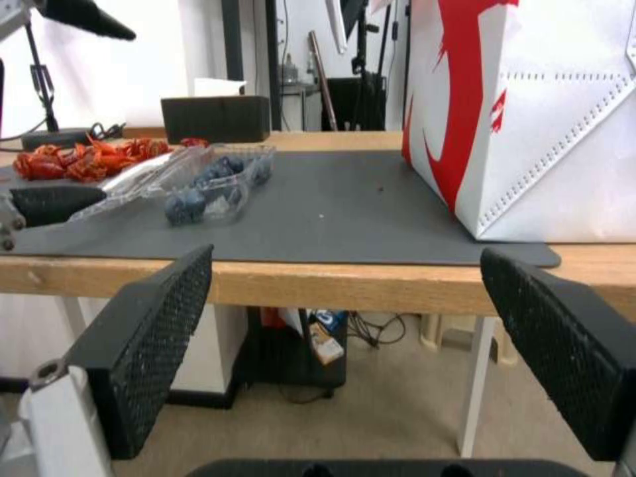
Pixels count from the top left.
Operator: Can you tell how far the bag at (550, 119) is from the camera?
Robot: 9.1 inches or so.
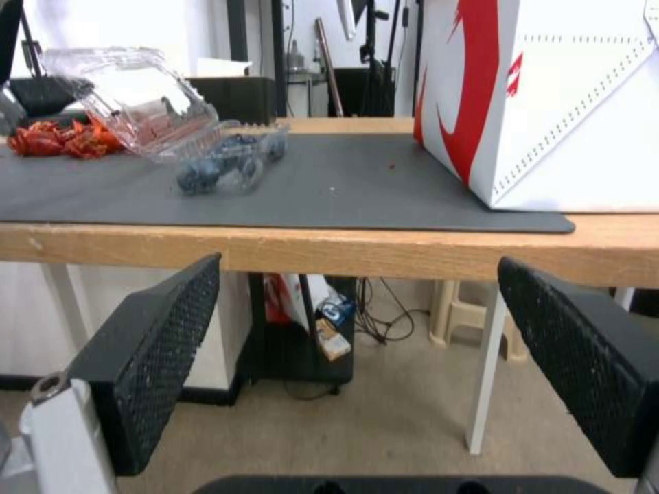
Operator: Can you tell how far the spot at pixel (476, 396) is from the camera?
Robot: 39.0 inches or so.
